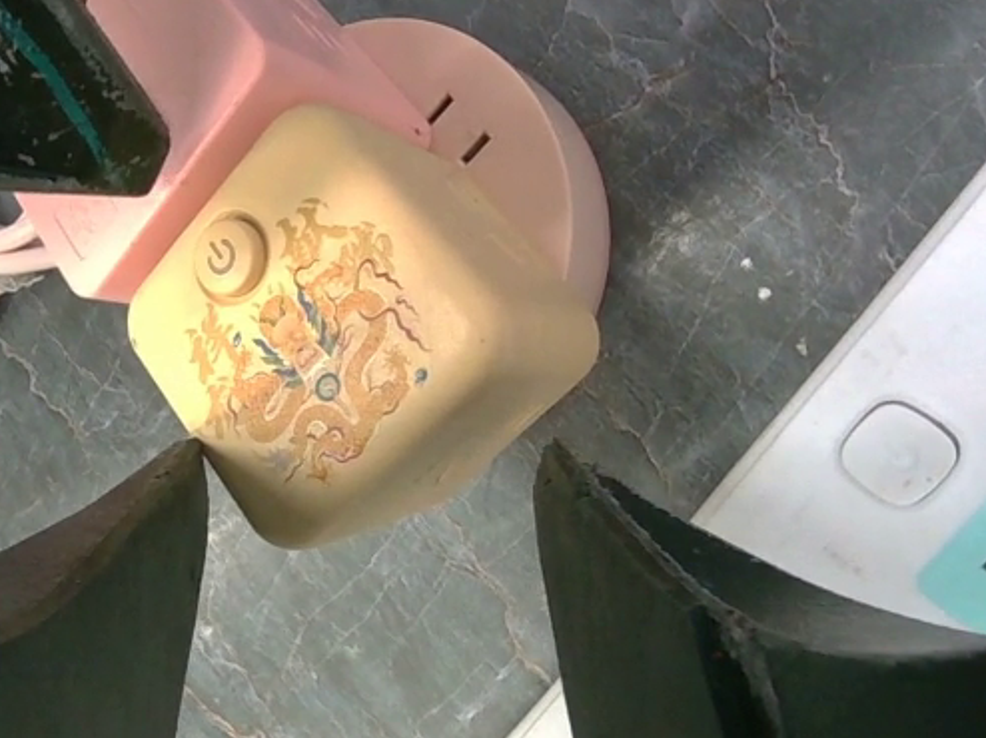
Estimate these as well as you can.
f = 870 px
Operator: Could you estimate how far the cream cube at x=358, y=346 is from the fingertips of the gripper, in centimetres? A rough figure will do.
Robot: ~3cm
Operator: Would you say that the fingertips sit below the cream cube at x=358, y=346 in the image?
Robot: yes
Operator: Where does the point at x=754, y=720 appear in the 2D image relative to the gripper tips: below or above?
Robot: below
